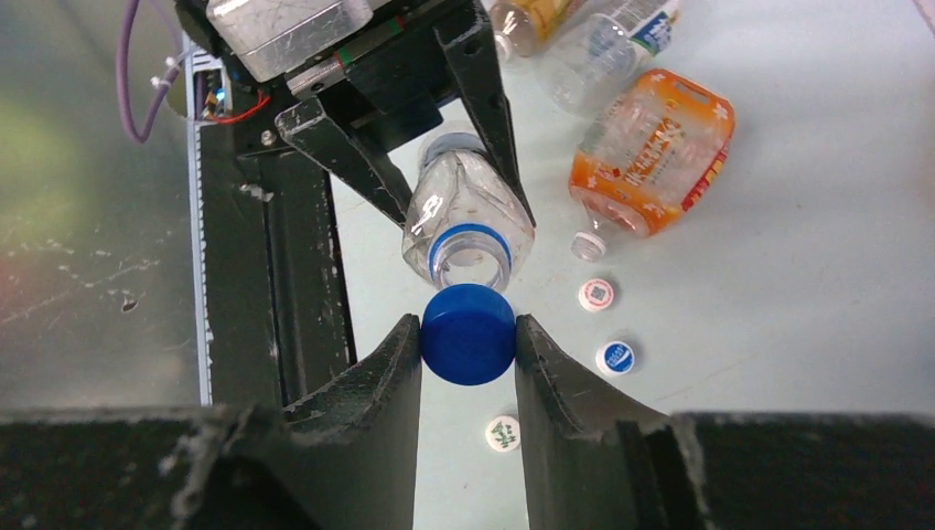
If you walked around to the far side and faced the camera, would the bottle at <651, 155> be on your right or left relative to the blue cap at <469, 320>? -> left
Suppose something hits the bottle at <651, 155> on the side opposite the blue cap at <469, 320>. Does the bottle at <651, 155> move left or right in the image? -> left
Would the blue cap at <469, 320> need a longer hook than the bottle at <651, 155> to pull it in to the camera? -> no
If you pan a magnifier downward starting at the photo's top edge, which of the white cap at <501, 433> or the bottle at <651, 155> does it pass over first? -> the bottle
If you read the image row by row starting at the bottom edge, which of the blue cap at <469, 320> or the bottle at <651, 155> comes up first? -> the blue cap
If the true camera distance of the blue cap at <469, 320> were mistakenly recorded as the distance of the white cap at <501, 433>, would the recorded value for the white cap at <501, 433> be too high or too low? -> too low
